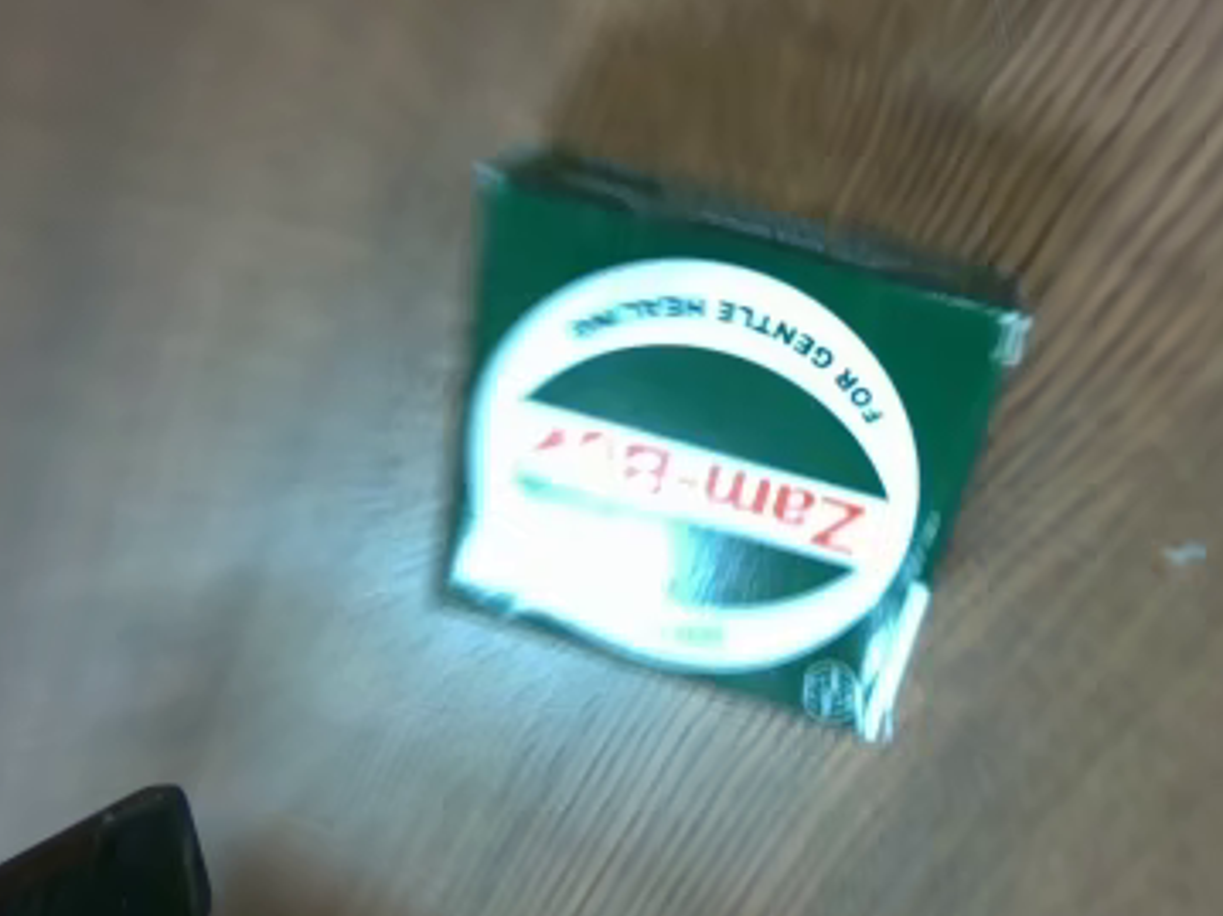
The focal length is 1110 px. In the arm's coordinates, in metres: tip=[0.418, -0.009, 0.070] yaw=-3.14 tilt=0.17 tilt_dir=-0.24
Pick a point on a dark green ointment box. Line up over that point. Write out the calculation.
Dark green ointment box: pixel (744, 369)
Spot straight below the gripper: (851, 472)
Error right in the image ≈ -0.012 m
Error up in the image ≈ 0.024 m
Image right, in the arm's axes = (cos(yaw), sin(yaw)) = (cos(-3.14), sin(-3.14)) = (-1.000, -0.002)
Image up, in the arm's axes = (-sin(yaw), cos(yaw)) = (0.002, -1.000)
Move = error right · image right + error up · image up = -0.012 · (-1.000, -0.002) + 0.024 · (0.002, -1.000) = (0.012, -0.024) m
Target = tip + move = (0.418, -0.009) + (0.012, -0.024) = (0.430, -0.033) m
Length of the move = √(0.012² + (-0.024)²) = 0.027 m
Lined up before moving (within 0.02 m)? 0.027 ≥ 0.02, so no
